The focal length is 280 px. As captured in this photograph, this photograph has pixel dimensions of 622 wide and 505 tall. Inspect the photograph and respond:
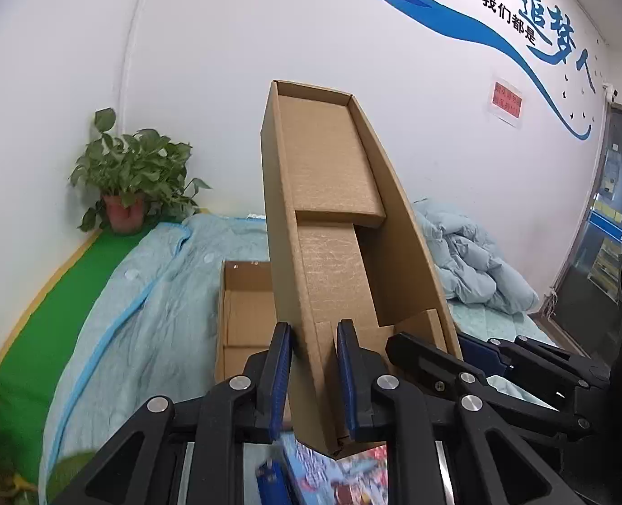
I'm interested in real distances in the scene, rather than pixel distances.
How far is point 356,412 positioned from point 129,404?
45.0 centimetres

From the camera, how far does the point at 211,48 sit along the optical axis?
74.1 cm

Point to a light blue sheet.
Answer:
[135,314]

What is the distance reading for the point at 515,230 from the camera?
4.621ft

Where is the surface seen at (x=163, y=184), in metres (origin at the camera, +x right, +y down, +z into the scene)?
(-0.452, -0.210, 0.749)

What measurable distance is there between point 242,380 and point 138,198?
2.885ft

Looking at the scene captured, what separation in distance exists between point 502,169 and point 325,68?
3.416 feet

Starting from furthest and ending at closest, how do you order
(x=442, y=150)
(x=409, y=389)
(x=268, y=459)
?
(x=442, y=150), (x=268, y=459), (x=409, y=389)

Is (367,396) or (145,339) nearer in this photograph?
(367,396)

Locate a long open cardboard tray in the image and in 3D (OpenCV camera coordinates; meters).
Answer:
[338,195], at (0.019, -0.041, 0.194)

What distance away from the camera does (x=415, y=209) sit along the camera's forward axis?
35.08 inches

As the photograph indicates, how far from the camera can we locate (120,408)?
0.315 m

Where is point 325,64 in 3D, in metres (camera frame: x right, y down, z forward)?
(0.049, -0.688, 0.851)

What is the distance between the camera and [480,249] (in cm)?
73.8

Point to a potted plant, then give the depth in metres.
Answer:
(131, 172), 0.697 metres

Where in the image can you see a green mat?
(68, 303)

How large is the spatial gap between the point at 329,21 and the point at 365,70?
0.240 meters

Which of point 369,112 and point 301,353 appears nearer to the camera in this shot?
point 301,353

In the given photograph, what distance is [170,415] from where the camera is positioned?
0.064m

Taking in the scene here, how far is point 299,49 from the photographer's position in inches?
31.61

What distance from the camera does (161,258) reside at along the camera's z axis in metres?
0.688
